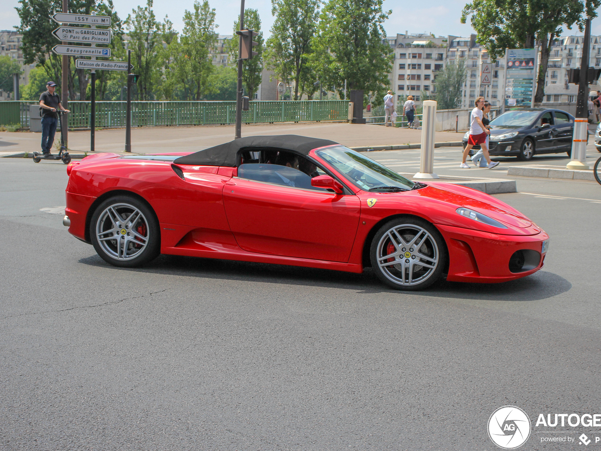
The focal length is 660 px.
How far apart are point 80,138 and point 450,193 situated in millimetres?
21110

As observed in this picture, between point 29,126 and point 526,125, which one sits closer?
point 526,125

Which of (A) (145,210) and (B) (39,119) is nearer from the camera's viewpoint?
(A) (145,210)

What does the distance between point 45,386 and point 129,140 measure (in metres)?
17.0

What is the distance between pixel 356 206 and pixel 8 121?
28.8 m

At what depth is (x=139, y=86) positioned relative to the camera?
199ft

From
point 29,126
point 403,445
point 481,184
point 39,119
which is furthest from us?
point 29,126

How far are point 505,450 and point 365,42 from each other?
66472 millimetres

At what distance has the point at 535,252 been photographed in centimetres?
535

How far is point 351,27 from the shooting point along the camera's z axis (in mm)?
65813

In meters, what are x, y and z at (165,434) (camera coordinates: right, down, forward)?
(-0.59, 0.92, 2.92)

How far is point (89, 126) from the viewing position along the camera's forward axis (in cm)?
2866

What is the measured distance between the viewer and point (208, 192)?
573 centimetres

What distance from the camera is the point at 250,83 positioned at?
69326 mm

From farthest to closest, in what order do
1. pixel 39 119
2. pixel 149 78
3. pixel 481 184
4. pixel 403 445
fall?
pixel 149 78 > pixel 39 119 > pixel 481 184 > pixel 403 445

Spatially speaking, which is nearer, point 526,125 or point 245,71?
point 526,125

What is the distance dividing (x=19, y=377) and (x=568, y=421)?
9.09ft

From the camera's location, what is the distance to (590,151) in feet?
77.7

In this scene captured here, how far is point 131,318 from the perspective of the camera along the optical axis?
4.60 meters

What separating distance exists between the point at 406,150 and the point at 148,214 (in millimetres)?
19784

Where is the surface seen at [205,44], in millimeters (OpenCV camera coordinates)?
(-9069, -17377, 63909)

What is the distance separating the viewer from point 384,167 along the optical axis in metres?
6.43

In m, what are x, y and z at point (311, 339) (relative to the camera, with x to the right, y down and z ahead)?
(0.07, 0.72, 4.18)
